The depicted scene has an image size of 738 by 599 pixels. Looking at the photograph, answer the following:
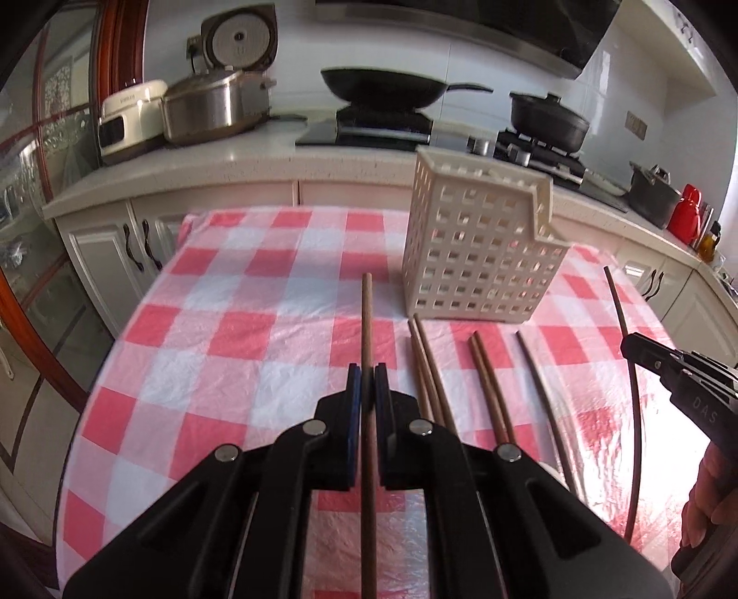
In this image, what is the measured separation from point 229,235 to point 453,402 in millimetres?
361

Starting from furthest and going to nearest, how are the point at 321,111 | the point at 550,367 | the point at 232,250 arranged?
the point at 321,111
the point at 232,250
the point at 550,367

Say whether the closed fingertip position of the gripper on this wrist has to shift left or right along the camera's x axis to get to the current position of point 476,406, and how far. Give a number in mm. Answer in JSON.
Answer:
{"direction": "right", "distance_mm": 88}

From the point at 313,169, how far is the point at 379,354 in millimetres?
302

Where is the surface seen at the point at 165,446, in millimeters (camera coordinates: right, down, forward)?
(-154, 109, 156)

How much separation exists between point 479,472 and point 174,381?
9.49 inches

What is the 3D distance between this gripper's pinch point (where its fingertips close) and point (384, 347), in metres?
0.120

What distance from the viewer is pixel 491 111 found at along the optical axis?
784mm

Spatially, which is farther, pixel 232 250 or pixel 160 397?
pixel 232 250

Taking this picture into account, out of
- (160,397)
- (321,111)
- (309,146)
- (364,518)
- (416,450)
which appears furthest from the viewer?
(321,111)

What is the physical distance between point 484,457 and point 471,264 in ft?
0.627

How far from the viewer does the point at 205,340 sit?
236mm

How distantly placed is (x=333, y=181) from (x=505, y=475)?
446 millimetres

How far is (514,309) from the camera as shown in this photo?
270mm

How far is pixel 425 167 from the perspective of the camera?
204 millimetres

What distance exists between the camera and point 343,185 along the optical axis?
43.0 cm

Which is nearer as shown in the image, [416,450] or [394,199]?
[416,450]

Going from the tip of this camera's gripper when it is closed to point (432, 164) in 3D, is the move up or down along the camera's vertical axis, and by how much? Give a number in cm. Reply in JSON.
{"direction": "up", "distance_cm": 13.3}

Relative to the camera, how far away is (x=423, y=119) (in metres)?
0.536

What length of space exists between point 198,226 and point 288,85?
0.689 meters

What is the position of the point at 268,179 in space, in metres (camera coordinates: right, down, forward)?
(-0.157, -0.195, 0.402)

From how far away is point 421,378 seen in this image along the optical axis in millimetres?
220

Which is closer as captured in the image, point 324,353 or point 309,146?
point 324,353

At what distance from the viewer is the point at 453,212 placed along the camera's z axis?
198 mm

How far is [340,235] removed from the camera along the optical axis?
1.271ft

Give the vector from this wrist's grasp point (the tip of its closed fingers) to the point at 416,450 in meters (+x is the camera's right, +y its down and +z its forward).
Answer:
(0.013, 0.005, -0.062)

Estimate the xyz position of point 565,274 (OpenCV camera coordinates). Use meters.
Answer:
(0.317, -0.046, 0.377)
